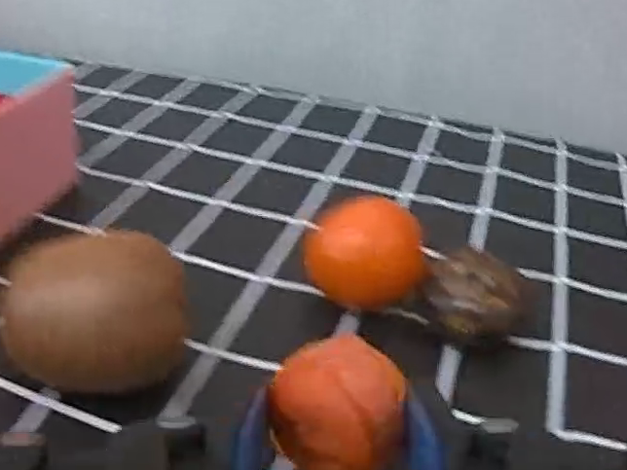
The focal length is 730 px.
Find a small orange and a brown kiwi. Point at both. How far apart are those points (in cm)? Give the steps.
Small orange: at (363, 256), depth ≈ 25.6 cm
Brown kiwi: at (92, 313), depth ≈ 20.1 cm
Difference across the image ≈ 8.1 cm
Depth difference = 25.6 - 20.1 = 5.5 cm
Straight-line distance = sqrt(difference across the image^2 + depth difference^2) = sqrt(8.1^2 + 5.5^2) = 9.8 cm
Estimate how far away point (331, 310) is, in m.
0.276
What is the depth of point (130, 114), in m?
0.416
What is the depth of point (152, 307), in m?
0.208
